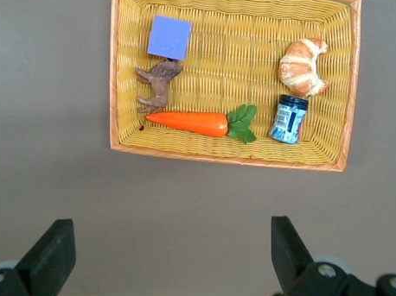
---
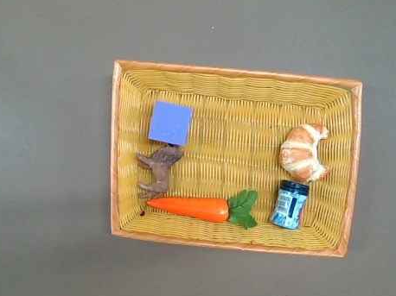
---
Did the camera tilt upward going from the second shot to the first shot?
No.

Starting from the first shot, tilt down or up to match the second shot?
Up.

